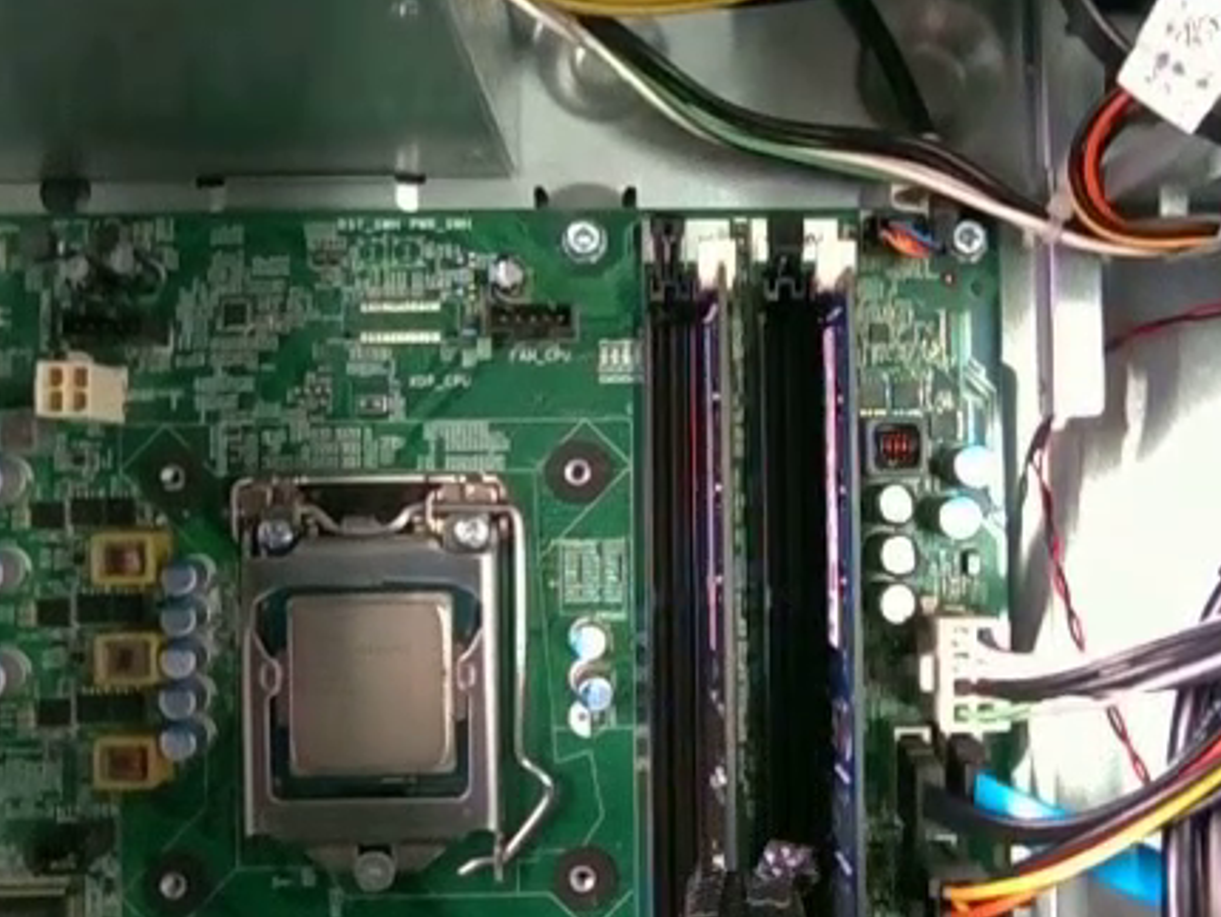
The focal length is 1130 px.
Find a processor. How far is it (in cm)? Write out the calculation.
Position in the image: (373, 679)
Edge pixels: (373, 591), (373, 779)
Size in pixels = 779 - 591 = 188 px
Physical size ≈ 3.4 cm
Depth = focal length * physical size / size in pixels = 1130 * 3.4 / 188 = 20.4 cm
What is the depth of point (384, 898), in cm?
20.8
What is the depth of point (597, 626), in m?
0.209
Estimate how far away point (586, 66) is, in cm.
22.4
